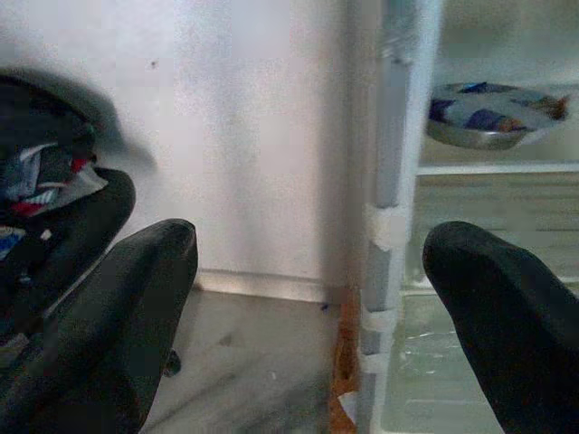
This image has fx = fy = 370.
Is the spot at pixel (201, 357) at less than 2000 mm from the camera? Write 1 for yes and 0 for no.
1

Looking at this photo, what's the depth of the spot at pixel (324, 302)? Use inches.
38.4 in

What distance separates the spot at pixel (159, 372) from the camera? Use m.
0.076 m

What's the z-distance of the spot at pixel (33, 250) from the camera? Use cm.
57.0 cm

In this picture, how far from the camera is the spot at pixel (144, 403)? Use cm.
6.9 cm

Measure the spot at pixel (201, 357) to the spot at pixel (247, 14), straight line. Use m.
0.748 m

